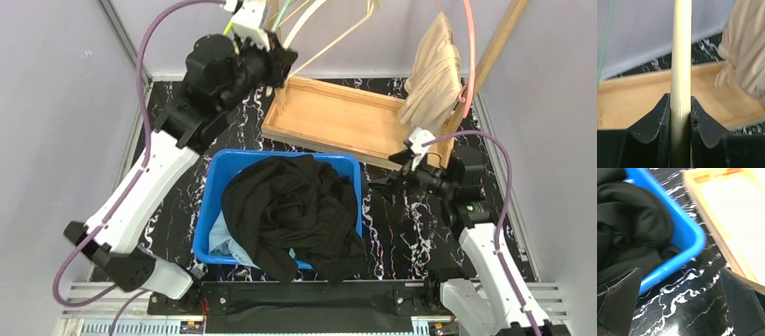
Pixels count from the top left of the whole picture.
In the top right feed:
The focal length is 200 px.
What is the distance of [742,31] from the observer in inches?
19.23

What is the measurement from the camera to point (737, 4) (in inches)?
18.56

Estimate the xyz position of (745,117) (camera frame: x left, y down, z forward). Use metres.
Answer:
(-0.200, 0.102, 0.621)

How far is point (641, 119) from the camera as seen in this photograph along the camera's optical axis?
96 mm

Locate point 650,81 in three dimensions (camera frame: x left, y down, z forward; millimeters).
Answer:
(102, -8, 685)

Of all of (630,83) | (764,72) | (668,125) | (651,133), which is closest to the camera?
(651,133)

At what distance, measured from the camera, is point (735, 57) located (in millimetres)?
545

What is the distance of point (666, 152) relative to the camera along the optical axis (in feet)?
0.30

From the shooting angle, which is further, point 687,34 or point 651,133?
point 687,34

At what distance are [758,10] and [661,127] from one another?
42.9 centimetres

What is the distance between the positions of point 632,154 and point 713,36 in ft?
2.91

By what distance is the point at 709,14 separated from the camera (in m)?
0.82

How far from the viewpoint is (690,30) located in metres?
0.13

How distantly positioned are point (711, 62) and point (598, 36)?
42.2cm

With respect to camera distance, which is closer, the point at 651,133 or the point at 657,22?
the point at 651,133

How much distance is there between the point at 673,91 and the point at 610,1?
496 millimetres

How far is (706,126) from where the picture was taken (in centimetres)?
8.8

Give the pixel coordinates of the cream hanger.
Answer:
(684,27)
